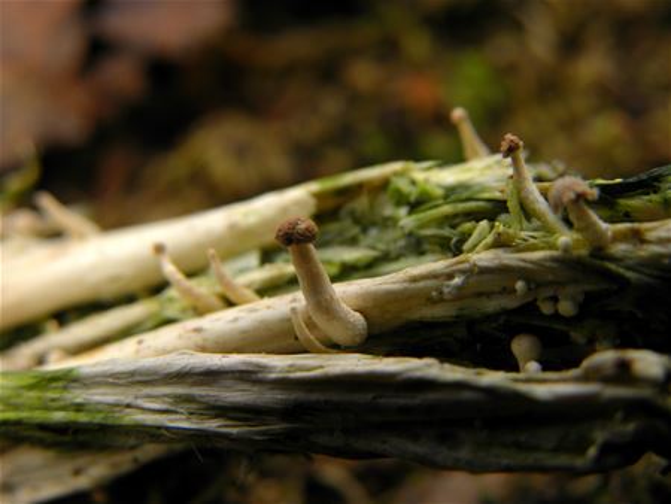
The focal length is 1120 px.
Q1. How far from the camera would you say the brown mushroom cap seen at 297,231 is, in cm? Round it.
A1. 7 centimetres

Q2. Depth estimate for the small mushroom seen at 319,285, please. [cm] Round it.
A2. 8 centimetres

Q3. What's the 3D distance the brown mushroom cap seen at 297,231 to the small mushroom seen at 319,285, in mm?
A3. 6 millimetres

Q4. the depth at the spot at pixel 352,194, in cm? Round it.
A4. 10 centimetres

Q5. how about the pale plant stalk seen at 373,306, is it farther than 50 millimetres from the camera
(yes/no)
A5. yes

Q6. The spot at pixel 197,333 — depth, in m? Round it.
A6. 0.09 metres

